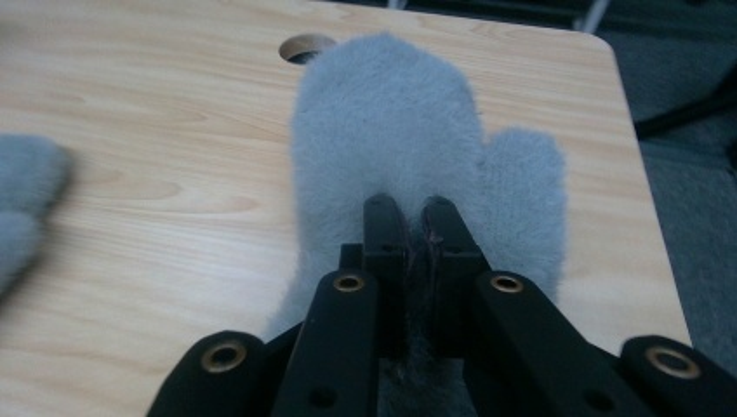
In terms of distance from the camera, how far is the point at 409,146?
12.1 cm

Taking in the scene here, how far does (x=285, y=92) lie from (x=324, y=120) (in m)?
0.16

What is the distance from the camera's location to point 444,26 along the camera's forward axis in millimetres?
346

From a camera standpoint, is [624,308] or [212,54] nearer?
[624,308]

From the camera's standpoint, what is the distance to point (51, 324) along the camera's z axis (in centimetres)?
17.8

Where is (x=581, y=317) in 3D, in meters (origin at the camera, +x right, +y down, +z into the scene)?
(0.103, 0.052, 0.181)

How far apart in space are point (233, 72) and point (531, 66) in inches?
9.51

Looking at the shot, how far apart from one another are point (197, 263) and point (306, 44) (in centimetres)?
21.9

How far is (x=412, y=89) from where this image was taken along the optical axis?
0.14 metres

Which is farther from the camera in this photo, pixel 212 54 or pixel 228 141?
pixel 212 54

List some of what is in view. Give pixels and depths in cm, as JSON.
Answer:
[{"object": "grey mitten", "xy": [409, 131], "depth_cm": 12.5}]

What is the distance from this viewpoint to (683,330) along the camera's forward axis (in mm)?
177

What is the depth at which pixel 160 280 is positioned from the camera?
0.19 meters

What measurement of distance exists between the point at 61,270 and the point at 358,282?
20.0 cm

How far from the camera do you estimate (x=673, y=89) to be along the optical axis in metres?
1.21

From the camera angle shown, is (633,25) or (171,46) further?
(633,25)

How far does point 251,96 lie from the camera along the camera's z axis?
283 mm

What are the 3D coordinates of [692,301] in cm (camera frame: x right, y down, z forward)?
(69.5, 20.0, 80.2)
